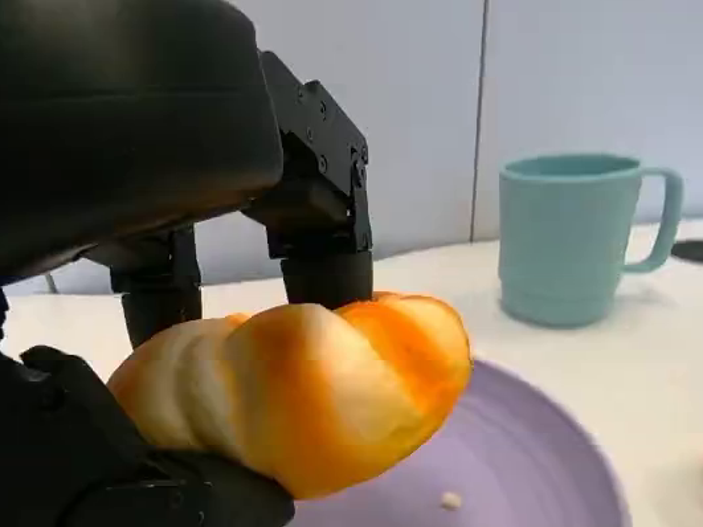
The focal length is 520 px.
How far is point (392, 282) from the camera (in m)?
0.431
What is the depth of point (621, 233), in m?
0.304
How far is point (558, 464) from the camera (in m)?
0.210
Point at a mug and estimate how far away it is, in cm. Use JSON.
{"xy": [567, 204], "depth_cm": 29.5}
